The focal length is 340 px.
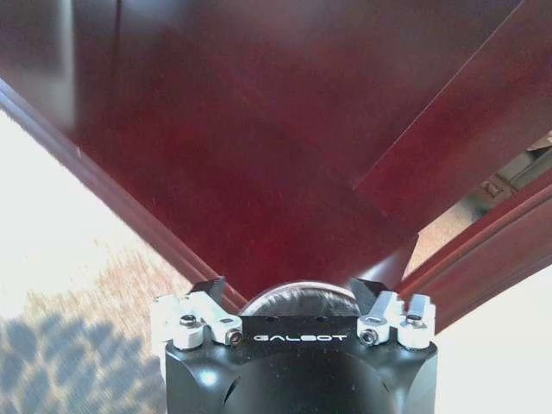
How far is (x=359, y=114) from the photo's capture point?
71.8 centimetres

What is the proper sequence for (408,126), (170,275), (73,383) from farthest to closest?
(408,126) > (170,275) > (73,383)

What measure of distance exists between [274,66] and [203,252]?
45.9cm

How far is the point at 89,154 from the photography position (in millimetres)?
573

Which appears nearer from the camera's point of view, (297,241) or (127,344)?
(127,344)

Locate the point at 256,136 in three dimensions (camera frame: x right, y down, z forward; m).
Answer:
(-0.037, -0.169, 0.778)

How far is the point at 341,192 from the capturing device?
784 mm

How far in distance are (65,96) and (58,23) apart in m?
0.250

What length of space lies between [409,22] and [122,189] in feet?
1.896

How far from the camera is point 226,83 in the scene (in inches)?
32.32

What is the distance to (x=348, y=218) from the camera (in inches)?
29.14

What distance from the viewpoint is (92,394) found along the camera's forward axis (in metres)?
0.440

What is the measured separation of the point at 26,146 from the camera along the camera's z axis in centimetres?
61.6

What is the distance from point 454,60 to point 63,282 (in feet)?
2.440

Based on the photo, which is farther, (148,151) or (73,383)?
(148,151)

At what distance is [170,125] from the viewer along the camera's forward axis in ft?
2.258

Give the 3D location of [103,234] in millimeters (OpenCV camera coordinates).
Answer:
(-290, 42, 573)

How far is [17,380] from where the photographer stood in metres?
0.418

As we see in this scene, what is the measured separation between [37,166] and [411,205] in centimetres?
76.4

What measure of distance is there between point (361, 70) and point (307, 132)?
185mm

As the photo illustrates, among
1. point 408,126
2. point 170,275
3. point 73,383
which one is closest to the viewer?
point 73,383

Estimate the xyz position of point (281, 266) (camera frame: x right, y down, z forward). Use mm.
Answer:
(16, 101, 591)

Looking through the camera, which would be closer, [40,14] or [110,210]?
[110,210]
